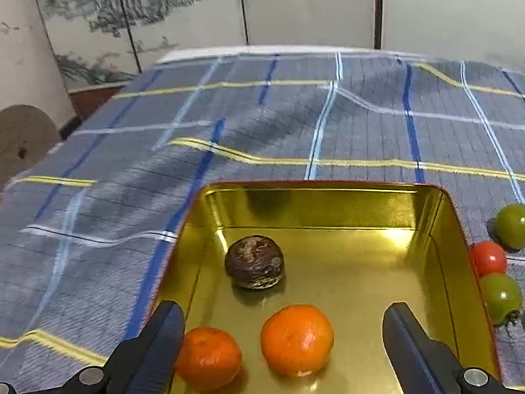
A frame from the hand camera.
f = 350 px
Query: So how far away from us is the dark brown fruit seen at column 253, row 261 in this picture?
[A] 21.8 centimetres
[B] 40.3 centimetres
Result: A
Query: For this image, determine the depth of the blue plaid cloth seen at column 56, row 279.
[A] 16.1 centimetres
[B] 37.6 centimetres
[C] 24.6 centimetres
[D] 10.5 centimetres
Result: C
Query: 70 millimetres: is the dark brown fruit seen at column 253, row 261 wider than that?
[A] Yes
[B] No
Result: B
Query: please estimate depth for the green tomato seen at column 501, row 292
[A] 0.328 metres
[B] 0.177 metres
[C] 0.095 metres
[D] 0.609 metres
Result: B
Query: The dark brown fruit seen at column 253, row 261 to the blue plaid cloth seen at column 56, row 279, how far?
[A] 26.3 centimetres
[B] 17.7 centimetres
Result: B
